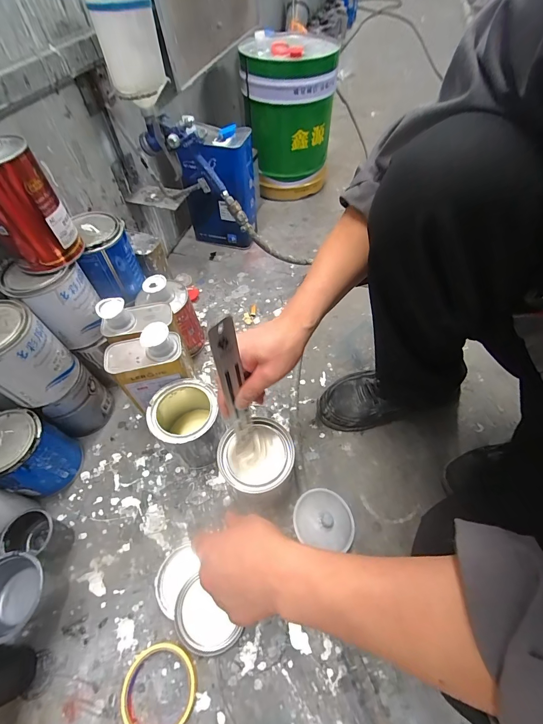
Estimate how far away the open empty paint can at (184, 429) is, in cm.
55.2
